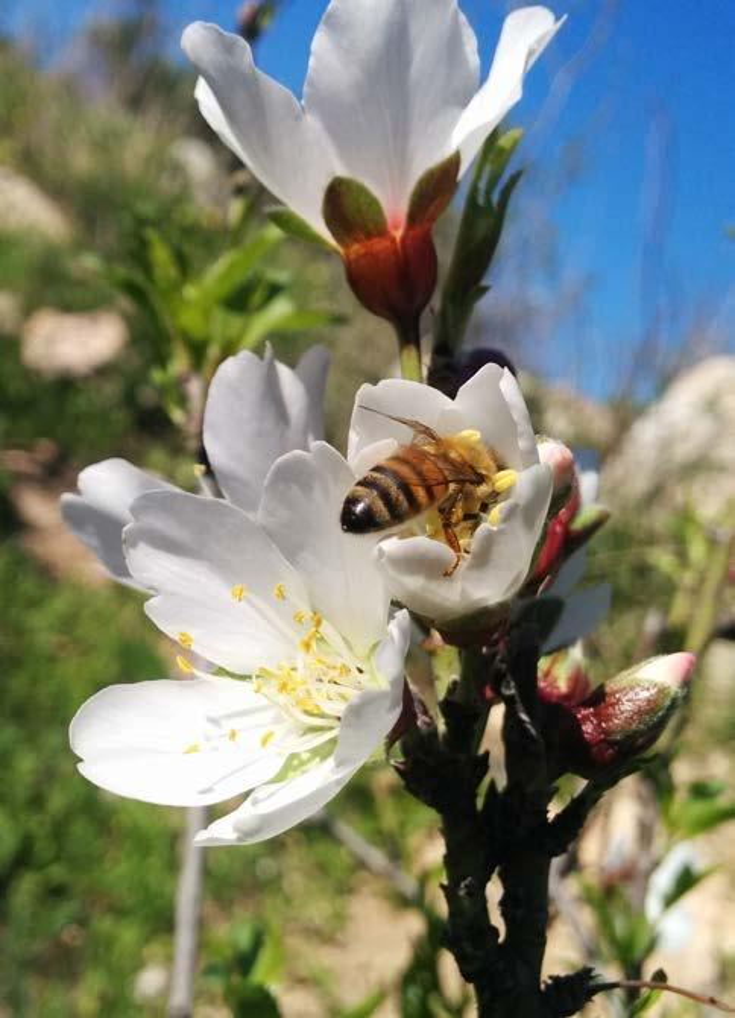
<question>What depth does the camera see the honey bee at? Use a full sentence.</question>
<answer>Looking through the camera, the honey bee is about 11.5 cm away.</answer>
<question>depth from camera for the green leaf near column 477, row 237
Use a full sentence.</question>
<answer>The camera is separated from the green leaf near column 477, row 237 by 12.7 cm.</answer>
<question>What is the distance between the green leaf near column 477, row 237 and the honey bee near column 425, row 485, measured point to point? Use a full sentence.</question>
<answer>The distance from the green leaf near column 477, row 237 to the honey bee near column 425, row 485 is 2.4 cm.</answer>
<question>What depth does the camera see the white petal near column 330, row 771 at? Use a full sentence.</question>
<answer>In this image, the depth of the white petal near column 330, row 771 is roughly 11.3 cm.</answer>
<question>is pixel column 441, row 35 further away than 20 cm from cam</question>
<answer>No.</answer>
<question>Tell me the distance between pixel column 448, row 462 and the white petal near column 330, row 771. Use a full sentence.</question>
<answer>As the crow flies, pixel column 448, row 462 to the white petal near column 330, row 771 is 2.5 cm.</answer>
